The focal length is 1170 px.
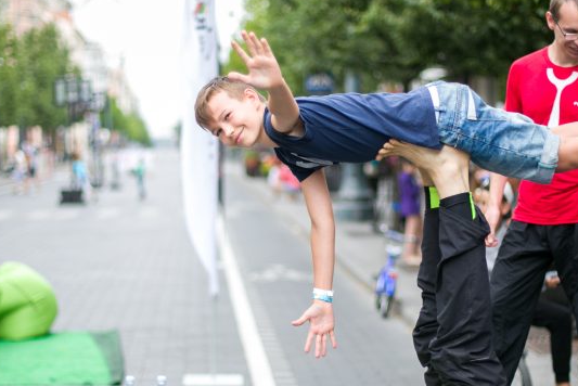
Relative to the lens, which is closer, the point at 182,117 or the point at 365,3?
the point at 182,117

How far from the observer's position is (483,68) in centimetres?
2247

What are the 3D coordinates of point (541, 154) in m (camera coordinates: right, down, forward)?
(0.99, -0.15, 4.56)

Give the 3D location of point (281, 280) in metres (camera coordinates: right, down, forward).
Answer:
(-0.12, 1.35, 17.98)

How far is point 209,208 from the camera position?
379 inches

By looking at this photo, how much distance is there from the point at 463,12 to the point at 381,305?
834 centimetres

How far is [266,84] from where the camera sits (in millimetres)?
4334

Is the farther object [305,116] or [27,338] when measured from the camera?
[27,338]

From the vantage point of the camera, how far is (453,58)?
2247cm

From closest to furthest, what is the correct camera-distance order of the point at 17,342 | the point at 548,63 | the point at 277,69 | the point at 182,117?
the point at 277,69 < the point at 548,63 < the point at 182,117 < the point at 17,342

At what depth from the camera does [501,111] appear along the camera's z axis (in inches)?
188

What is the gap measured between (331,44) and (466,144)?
22205 mm

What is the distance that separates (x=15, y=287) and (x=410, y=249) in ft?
29.8

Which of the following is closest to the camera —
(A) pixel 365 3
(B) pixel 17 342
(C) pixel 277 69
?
(C) pixel 277 69

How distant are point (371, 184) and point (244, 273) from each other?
1335cm

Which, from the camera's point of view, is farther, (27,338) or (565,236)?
(27,338)

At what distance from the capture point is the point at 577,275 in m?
5.70

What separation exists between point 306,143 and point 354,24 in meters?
21.4

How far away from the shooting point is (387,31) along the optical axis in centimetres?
2363

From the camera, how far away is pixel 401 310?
14132 millimetres

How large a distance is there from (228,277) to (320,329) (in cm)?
1348

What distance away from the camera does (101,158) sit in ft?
185

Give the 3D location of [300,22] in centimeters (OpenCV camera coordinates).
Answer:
(30, -427, 2937)
